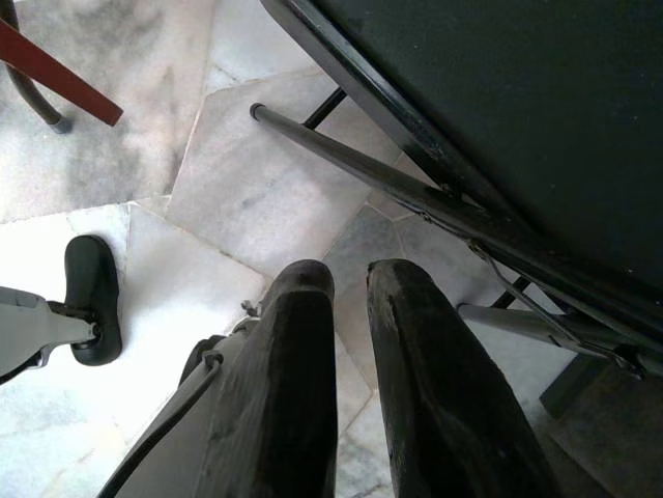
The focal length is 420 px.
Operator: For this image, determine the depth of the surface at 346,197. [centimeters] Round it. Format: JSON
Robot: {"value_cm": 65}
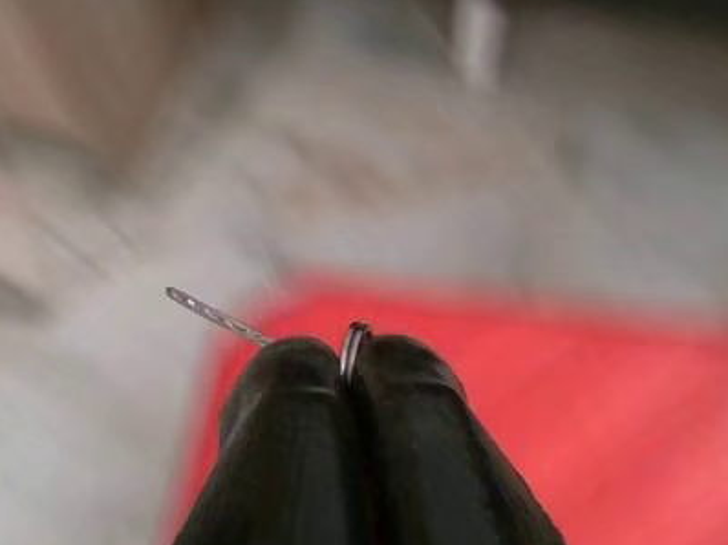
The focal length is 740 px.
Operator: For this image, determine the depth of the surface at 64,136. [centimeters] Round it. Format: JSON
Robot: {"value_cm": 79}
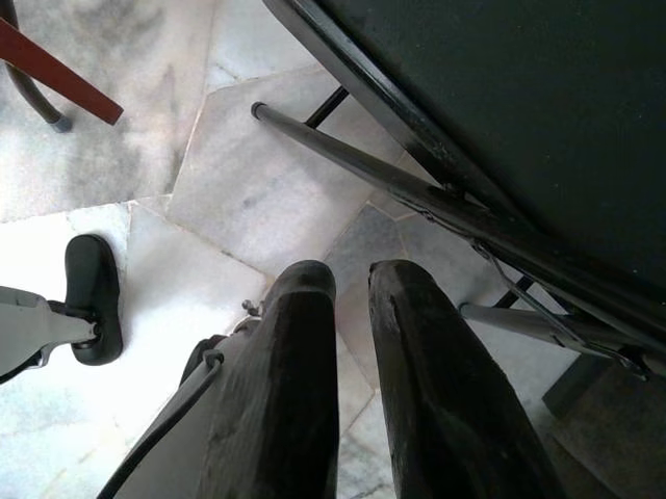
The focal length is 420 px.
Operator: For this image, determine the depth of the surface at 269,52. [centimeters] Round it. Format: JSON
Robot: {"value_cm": 61}
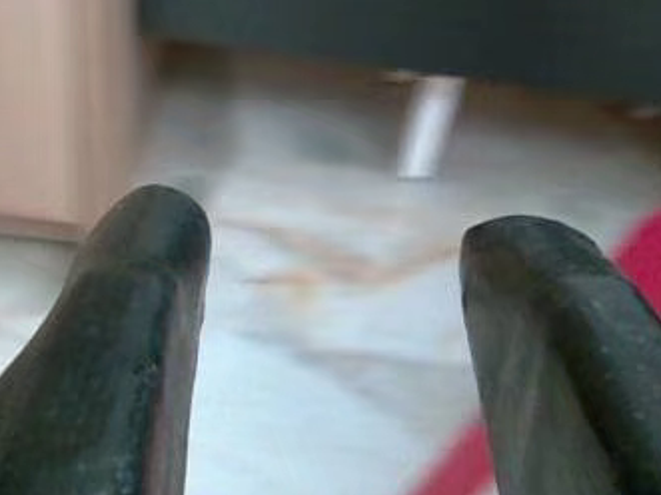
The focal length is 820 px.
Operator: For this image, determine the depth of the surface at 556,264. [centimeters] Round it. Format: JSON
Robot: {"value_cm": 9}
